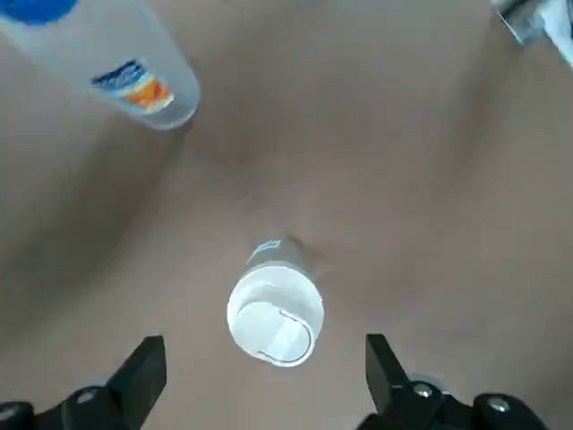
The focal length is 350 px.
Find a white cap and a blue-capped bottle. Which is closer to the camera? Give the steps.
White cap: pixel (275, 311), depth: about 17.7 cm
Blue-capped bottle: pixel (112, 49), depth: about 23.6 cm
Depths: 17.7 < 23.6
Closer to the camera: white cap
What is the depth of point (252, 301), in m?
0.178
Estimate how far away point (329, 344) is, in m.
0.436
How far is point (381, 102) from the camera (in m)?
0.426
